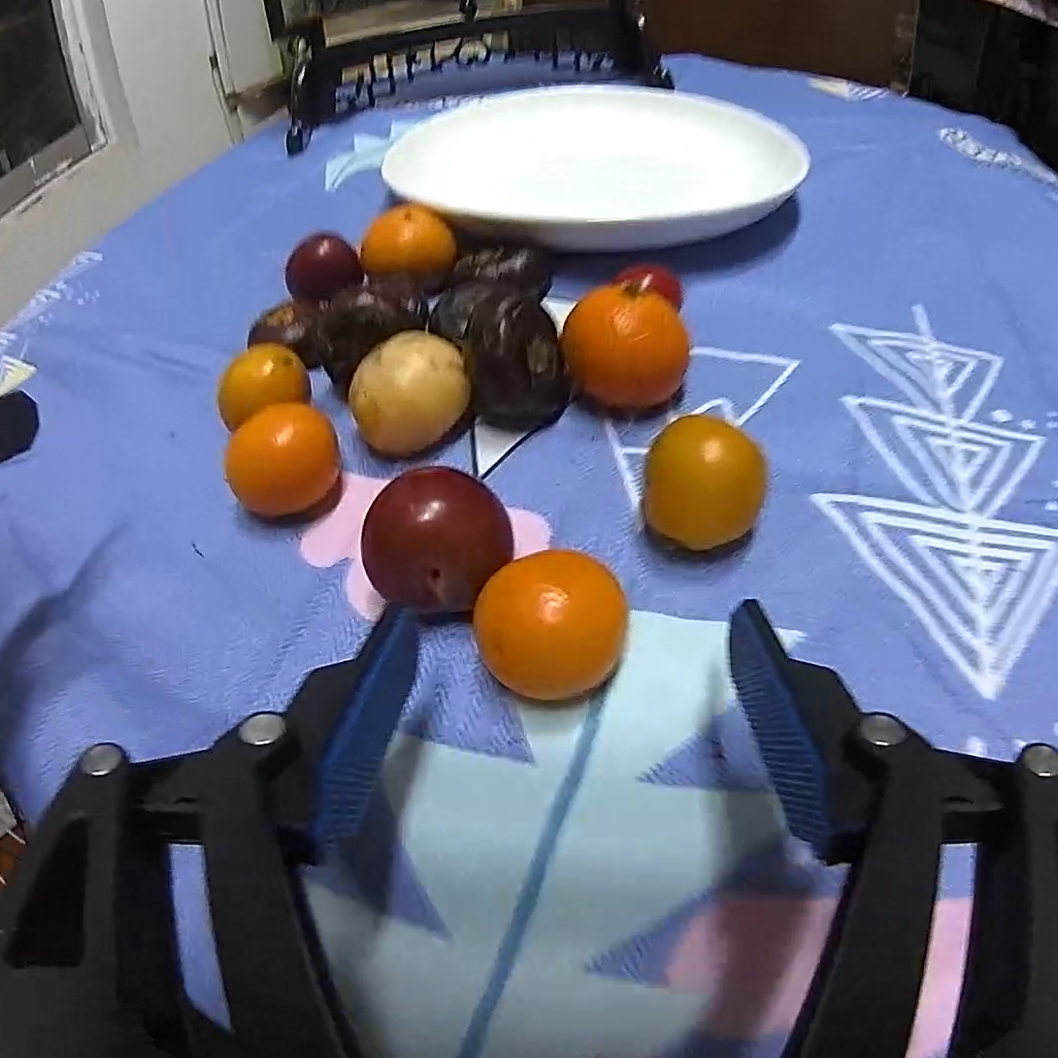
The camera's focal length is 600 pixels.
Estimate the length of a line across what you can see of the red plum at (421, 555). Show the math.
Real size ≈ 4.0 cm
Edges: (385, 602), (481, 481)
Apparent size = √((481 - 385)² + (602 - 481)²) = 154 px
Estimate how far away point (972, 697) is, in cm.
12.7
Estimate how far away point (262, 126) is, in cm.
129.3
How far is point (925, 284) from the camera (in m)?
0.267
